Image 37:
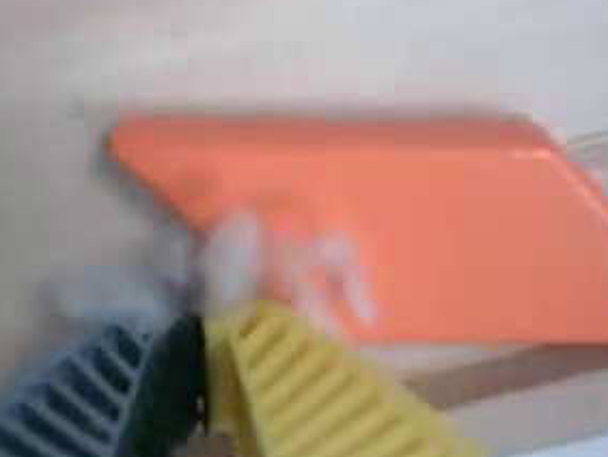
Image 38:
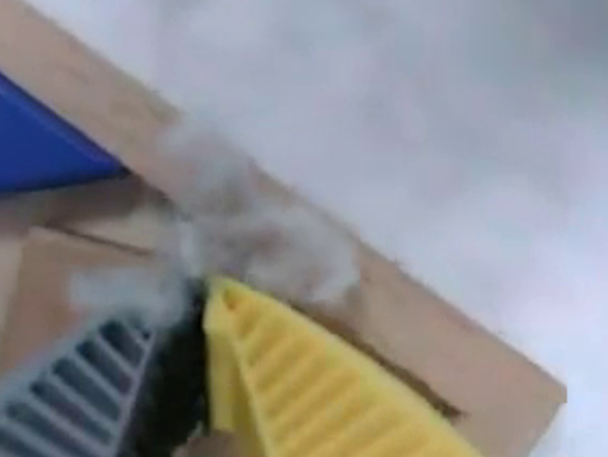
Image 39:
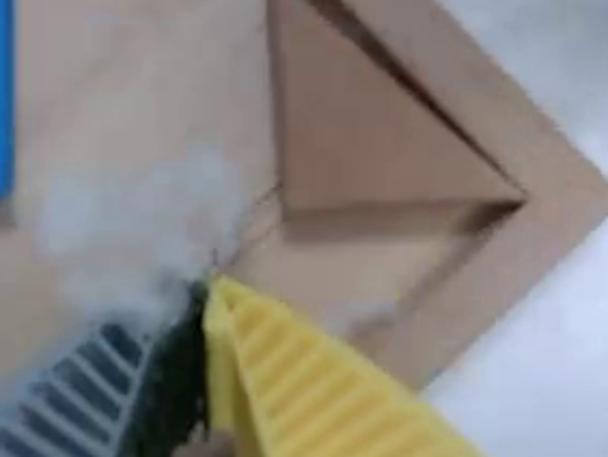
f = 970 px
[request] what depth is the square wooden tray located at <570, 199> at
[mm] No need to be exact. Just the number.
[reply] 141
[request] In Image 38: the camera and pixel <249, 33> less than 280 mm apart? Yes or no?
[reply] Yes.
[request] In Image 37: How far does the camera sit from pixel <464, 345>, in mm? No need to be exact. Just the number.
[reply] 127
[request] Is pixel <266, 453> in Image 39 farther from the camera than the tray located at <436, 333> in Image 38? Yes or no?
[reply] No.
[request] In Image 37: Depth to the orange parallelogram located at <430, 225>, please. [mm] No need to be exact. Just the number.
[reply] 116
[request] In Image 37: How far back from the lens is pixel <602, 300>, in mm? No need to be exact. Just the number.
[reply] 121
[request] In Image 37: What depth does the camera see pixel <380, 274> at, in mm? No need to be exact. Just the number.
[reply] 119
